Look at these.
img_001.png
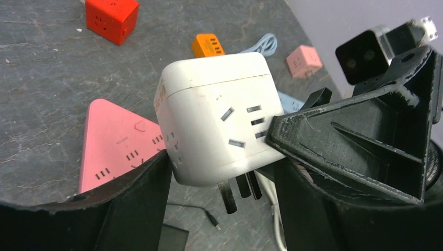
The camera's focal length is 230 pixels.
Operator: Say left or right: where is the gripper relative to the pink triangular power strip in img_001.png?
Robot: right
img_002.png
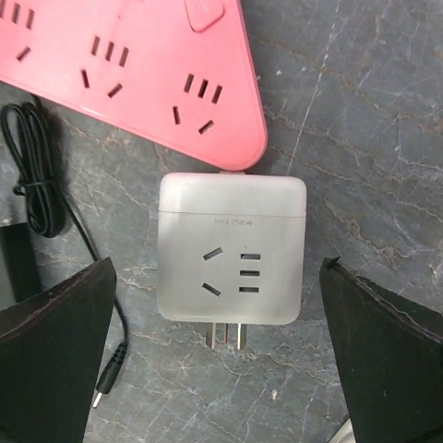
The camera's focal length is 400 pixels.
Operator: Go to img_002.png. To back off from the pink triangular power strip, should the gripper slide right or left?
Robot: right
